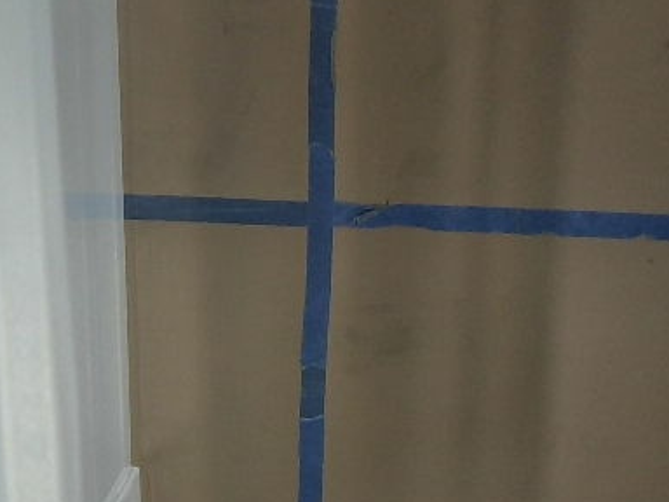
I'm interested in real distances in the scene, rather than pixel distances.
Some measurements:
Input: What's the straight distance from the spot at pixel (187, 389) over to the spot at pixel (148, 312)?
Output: ~35 millimeters
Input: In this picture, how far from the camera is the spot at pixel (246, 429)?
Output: ~329 millimeters
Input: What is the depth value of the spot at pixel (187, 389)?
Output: ~327 millimeters
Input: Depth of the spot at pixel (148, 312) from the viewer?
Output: ~322 millimeters
